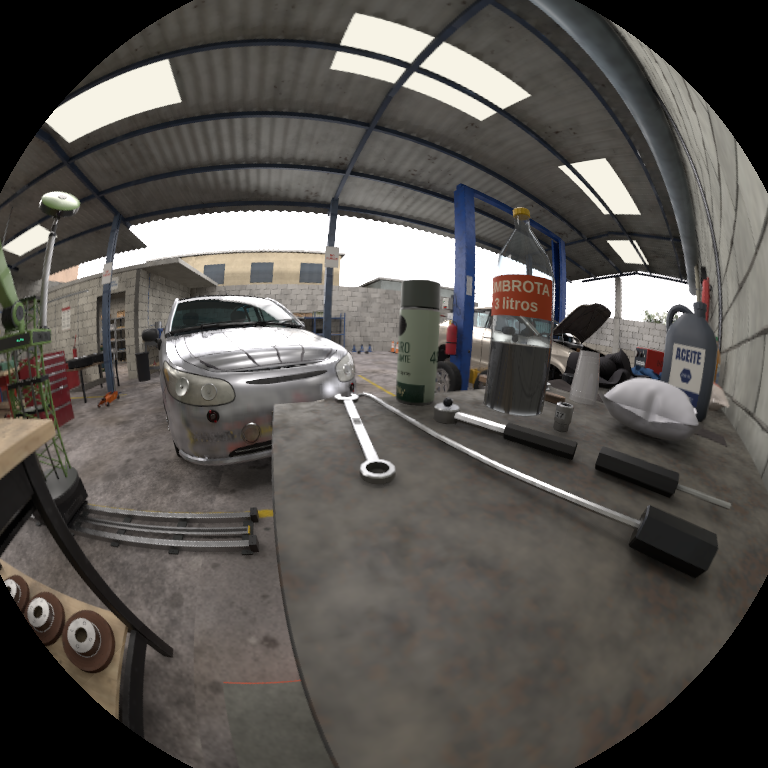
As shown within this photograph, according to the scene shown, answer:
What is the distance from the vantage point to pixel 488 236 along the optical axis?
5.142 metres

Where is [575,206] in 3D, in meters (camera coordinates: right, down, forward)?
(3.579, -3.317, 3.061)

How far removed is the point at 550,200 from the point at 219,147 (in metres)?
5.347

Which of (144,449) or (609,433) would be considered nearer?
(609,433)

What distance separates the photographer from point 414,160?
2.745m

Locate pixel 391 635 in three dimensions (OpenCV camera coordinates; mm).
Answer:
(3, 110, 75)

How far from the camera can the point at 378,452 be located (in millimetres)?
253

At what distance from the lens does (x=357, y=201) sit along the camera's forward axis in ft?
12.912

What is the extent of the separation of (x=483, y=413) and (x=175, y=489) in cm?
190.3

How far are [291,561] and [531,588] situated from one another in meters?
0.132

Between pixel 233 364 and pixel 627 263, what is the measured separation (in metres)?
9.229

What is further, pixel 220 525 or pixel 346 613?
pixel 220 525

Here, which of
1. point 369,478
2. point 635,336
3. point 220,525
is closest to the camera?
point 369,478

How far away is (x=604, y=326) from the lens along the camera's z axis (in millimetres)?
6264

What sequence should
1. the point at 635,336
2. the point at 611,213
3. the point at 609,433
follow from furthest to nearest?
1. the point at 635,336
2. the point at 611,213
3. the point at 609,433

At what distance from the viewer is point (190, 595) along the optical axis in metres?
0.595

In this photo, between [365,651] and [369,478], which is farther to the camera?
[369,478]

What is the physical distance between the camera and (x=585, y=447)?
0.821 ft

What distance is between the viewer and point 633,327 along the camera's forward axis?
523.9cm

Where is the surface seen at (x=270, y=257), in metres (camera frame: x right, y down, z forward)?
(-5.351, -5.963, 10.371)

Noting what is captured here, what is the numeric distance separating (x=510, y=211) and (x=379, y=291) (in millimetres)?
7049

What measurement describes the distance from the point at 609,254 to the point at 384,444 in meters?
8.198

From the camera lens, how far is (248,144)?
2.002m
